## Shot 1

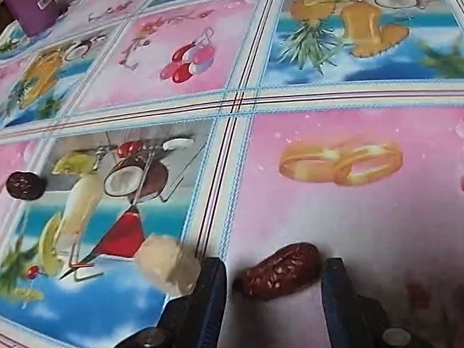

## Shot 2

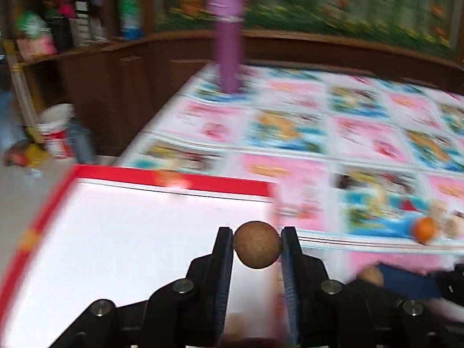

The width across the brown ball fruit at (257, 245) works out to 1.9 cm.
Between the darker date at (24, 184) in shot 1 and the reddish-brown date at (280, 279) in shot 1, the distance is 16.9 cm.
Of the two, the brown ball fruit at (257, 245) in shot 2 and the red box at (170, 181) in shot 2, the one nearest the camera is the brown ball fruit.
